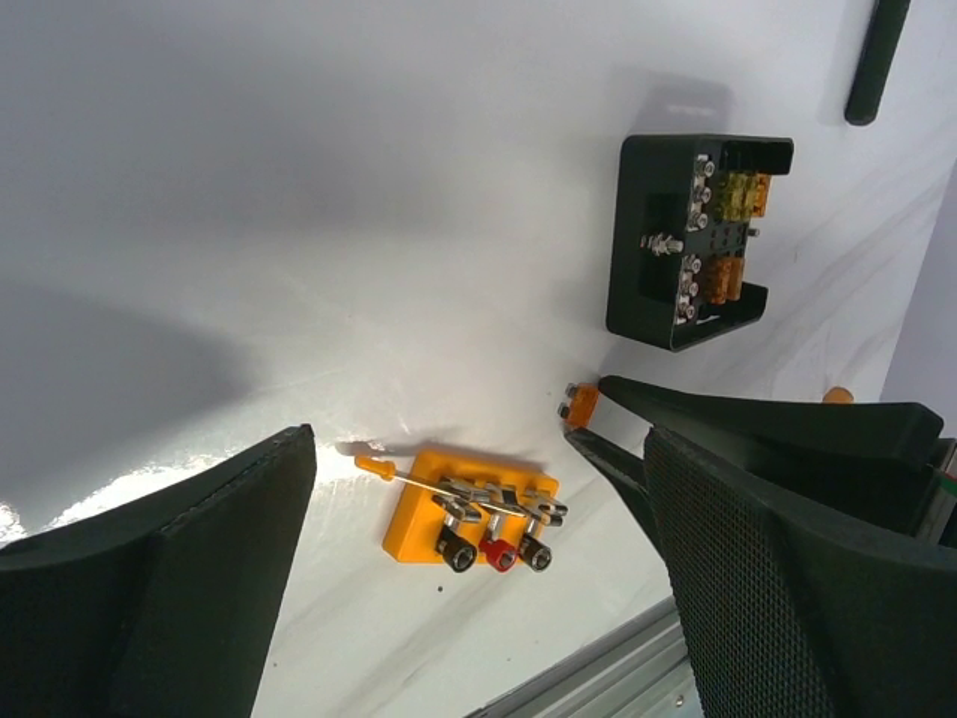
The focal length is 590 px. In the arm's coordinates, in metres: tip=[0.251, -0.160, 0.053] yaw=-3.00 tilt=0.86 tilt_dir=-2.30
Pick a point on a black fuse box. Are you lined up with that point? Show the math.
Black fuse box: pixel (693, 190)
Going straight down, the gripper lands at: (355, 377)
Offset right in the picture ≈ 0.142 m
Offset up in the picture ≈ 0.051 m
Picture right, in the arm's axes = (cos(yaw), sin(yaw)) = (cos(-3.00), sin(-3.00)) = (-0.990, -0.141)
Picture up, in the arm's axes = (-sin(yaw), cos(yaw)) = (0.141, -0.990)
Move = offset right × picture right + offset up × picture up = 0.142 × (-0.990, -0.141) + 0.051 × (0.141, -0.990) = (-0.133, -0.071) m
New position = tip + move = (0.251, -0.160) + (-0.133, -0.071) = (0.118, -0.231) m
Length of the move = √((-0.133)² + (-0.071)²) = 0.151 m
Lined up (within 0.02 m)? 0.151 ≥ 0.02, so no
